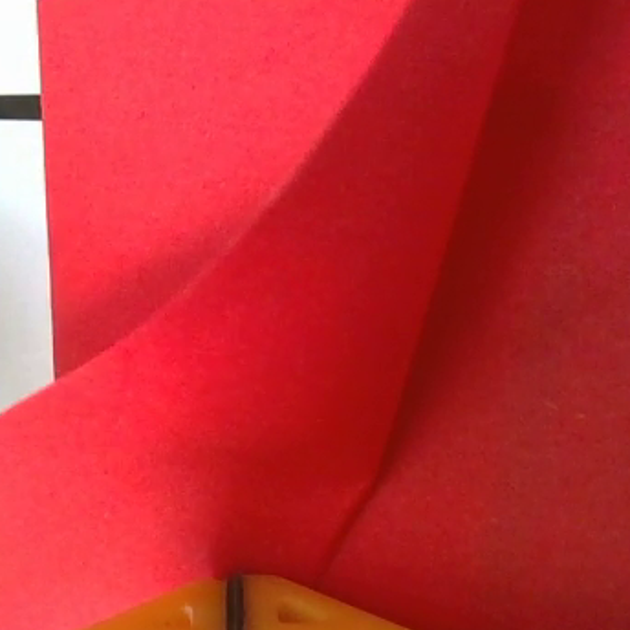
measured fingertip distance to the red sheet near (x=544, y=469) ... 1.7 inches
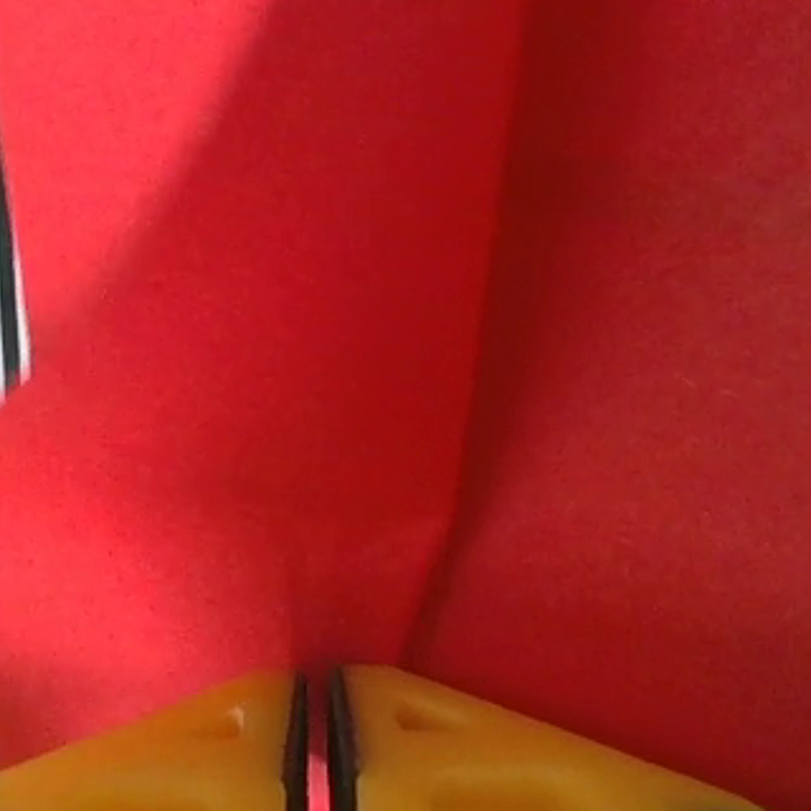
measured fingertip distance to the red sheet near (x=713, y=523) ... 1.7 inches
